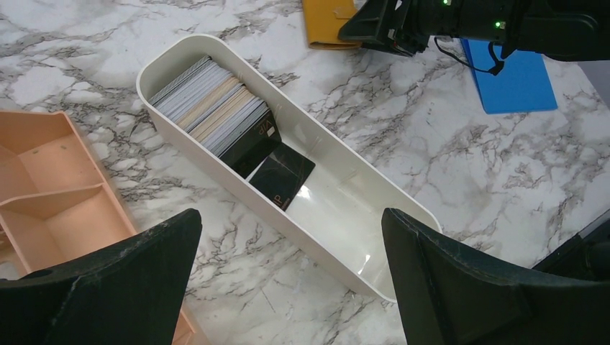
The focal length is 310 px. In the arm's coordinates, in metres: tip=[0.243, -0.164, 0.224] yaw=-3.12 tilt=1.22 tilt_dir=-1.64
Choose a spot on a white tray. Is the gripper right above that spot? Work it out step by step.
White tray: at (338, 202)
Spot straight below the gripper: (252, 255)
Error right in the image ≈ 0.101 m
Error up in the image ≈ 0.066 m
Image right, in the arm's axes = (cos(yaw), sin(yaw)) = (cos(-3.12), sin(-3.12)) = (-1.000, -0.022)
Image up, in the arm's axes = (-sin(yaw), cos(yaw)) = (0.022, -1.000)
Move = error right × image right + error up × image up = 0.101 × (-1.000, -0.022) + 0.066 × (0.022, -1.000) = (-0.100, -0.068) m
Target = tip + move = (0.243, -0.164) + (-0.100, -0.068) = (0.143, -0.232) m
Length of the move = √((-0.100)² + (-0.068)²) = 0.121 m
Lined up (within 0.02 m)? 0.121 ≥ 0.02, so no
